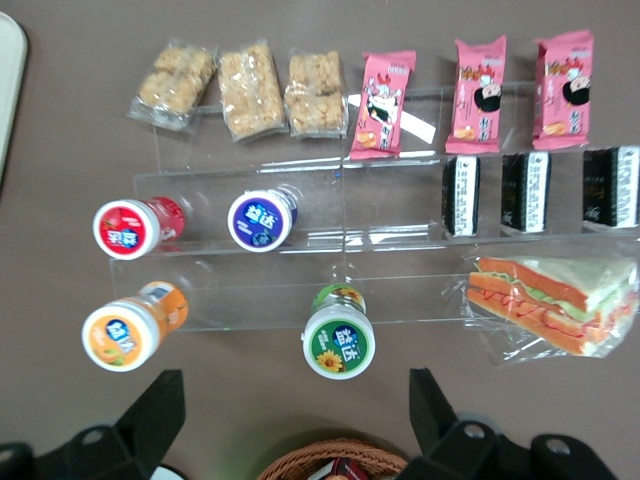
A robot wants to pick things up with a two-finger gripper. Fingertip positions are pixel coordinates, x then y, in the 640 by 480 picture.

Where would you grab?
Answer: [[350, 105], [408, 112]]

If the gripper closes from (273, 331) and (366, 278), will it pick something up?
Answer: No

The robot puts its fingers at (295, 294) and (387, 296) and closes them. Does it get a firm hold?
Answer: No

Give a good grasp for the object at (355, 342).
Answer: [[295, 329], [385, 333]]

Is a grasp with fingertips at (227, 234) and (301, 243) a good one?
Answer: Yes

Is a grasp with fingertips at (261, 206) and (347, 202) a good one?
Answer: No

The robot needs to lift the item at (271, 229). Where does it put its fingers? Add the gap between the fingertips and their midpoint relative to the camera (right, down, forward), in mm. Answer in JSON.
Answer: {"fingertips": [[253, 254], [260, 180]], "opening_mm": 71, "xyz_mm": [-65, -22, 372]}

